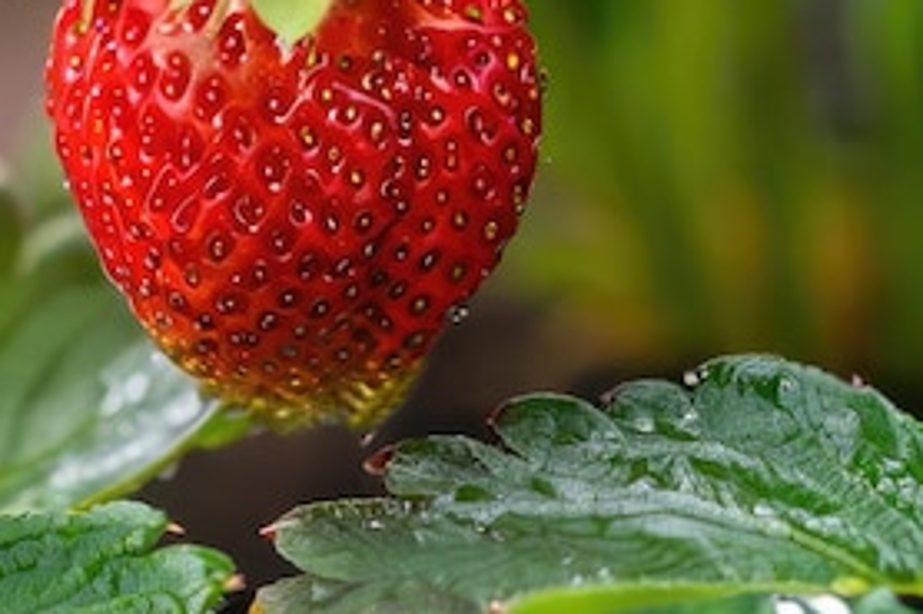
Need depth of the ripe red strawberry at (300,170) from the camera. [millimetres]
256 millimetres
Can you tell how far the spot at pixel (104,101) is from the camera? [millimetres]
261 millimetres
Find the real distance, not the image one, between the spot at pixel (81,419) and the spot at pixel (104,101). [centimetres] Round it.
6 centimetres
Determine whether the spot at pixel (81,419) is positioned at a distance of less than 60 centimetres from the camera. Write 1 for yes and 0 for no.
1
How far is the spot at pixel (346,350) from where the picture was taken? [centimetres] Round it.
26 centimetres
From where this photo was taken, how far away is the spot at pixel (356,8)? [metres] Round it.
0.26 metres
